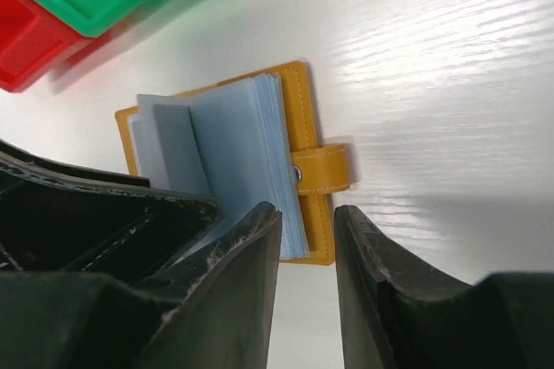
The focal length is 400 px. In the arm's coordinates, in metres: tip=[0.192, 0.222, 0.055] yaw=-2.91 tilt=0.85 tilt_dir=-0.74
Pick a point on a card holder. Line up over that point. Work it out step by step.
Card holder: pixel (319, 161)
Spot straight below the gripper: (365, 186)
Gap right in the image ~ -0.019 m
Gap up in the image ~ 0.013 m
Image right, in the arm's axes = (cos(yaw), sin(yaw)) = (cos(-2.91), sin(-2.91)) = (-0.973, -0.230)
Image up, in the arm's axes = (-sin(yaw), cos(yaw)) = (0.230, -0.973)
Move = gap right * image right + gap up * image up = -0.019 * (-0.973, -0.230) + 0.013 * (0.230, -0.973) = (0.021, -0.008) m
Goal = tip + move = (0.192, 0.222) + (0.021, -0.008) = (0.213, 0.214) m
Distance to move = sqrt(0.021**2 + (-0.008)**2) = 0.022 m
Lined up before the move (within 0.02 m)? 0.022 >= 0.02, so no
